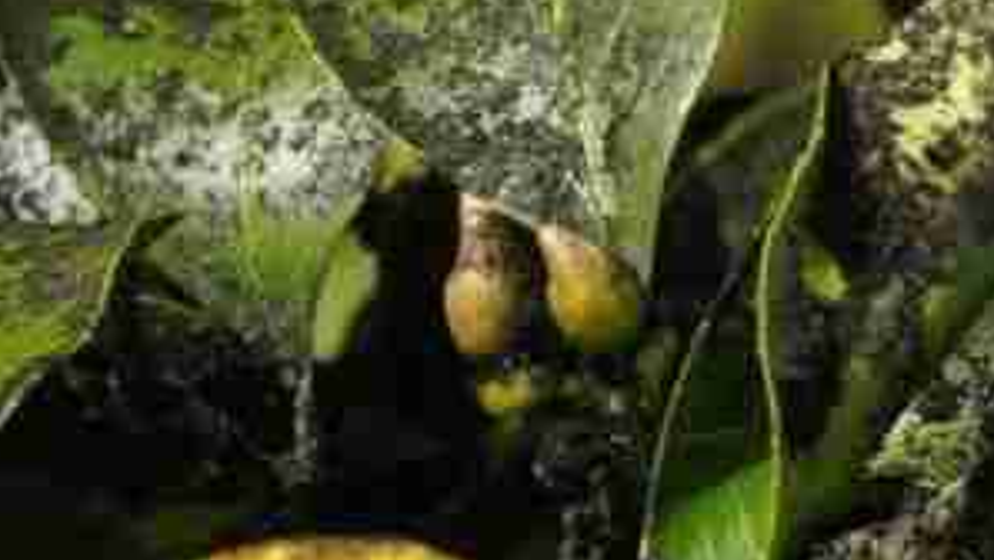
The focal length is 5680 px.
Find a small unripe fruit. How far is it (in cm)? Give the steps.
Location: (488, 281)
Opposite edges: (488, 205), (488, 355)
Apparent span = 355 - 205 = 150 px
Physical span ≈ 1.6 cm
Distance from the camera = focal length · physical span / apparent span = 5680 · 1.6 / 150 = 60.6 cm
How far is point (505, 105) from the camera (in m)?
0.599
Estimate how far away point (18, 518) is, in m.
0.607
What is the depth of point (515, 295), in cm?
60.7
